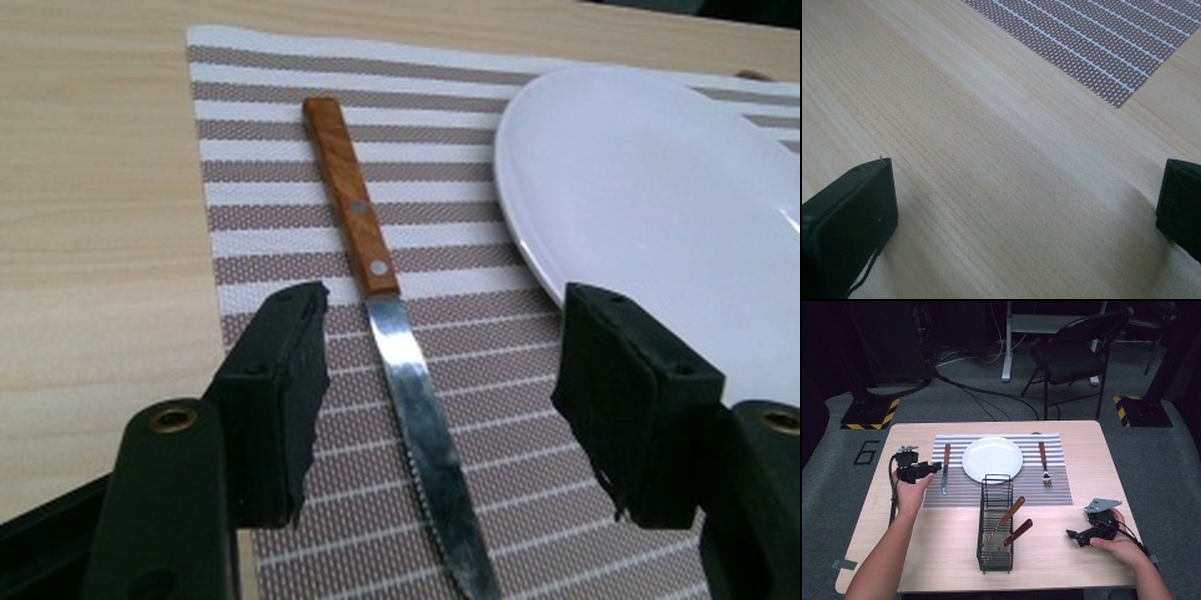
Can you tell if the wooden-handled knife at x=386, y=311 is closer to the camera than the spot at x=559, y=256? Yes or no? Yes
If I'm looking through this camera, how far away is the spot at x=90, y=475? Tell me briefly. 0.142 m from the camera.
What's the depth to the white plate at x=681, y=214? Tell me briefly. It's about 0.260 m away.
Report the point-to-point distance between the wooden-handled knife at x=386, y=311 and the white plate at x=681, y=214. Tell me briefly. ~0.164 m
